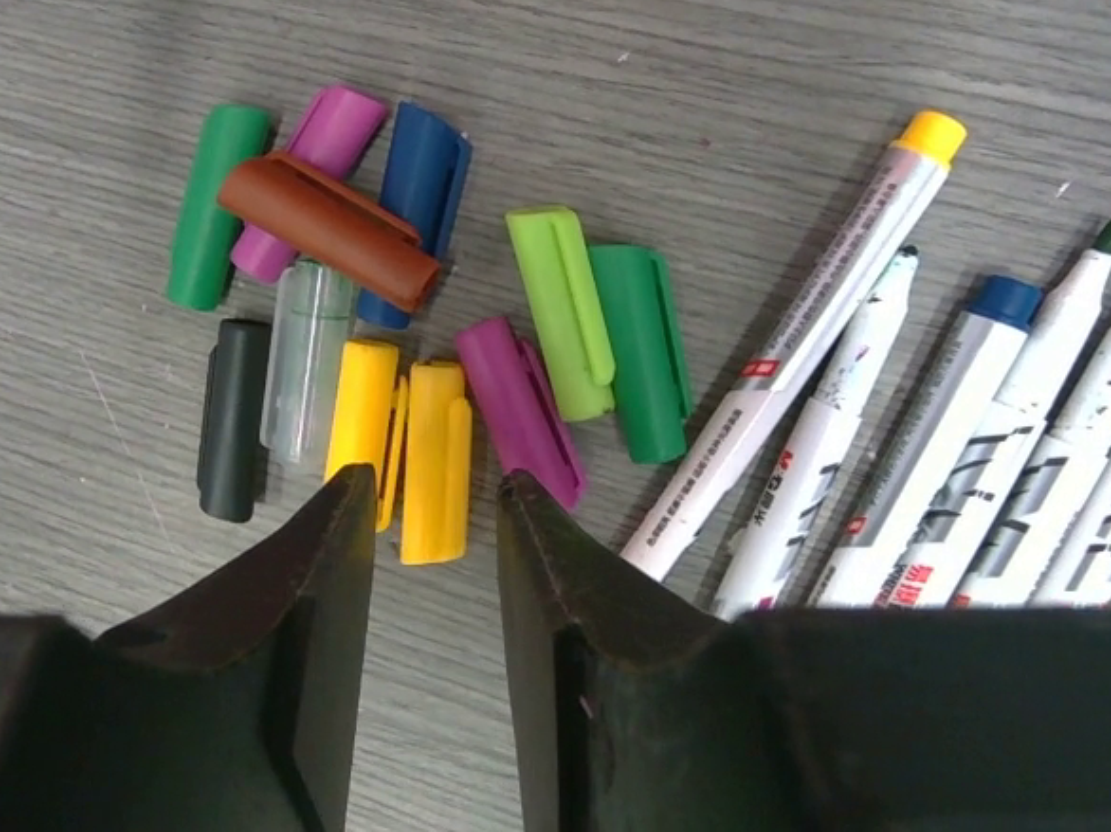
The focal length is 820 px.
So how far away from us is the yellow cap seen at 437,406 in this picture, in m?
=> Looks like 0.160 metres.
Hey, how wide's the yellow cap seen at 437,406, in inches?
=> Somewhere near 0.5 inches.
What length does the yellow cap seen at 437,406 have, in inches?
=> That's around 1.6 inches.
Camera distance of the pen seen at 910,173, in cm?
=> The pen seen at 910,173 sits about 13.7 centimetres away.
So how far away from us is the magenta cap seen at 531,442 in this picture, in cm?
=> Estimated at 15.7 centimetres.
